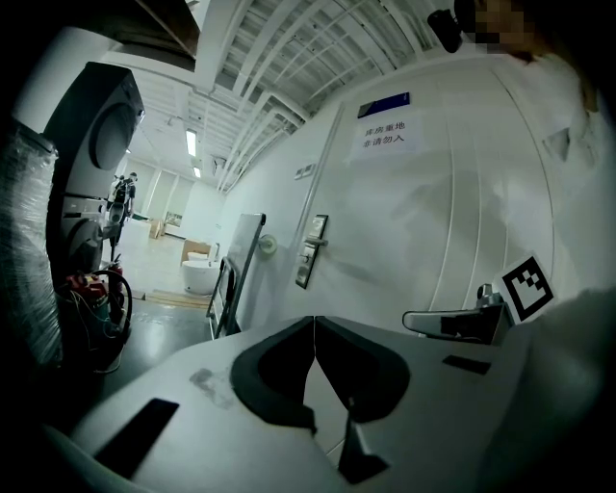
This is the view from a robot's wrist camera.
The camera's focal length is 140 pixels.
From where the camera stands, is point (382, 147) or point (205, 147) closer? point (382, 147)
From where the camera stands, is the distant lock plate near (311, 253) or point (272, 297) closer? distant lock plate near (311, 253)
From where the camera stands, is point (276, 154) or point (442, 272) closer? point (442, 272)
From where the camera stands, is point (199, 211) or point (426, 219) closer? point (426, 219)
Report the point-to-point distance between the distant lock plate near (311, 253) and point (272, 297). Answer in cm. 43.0
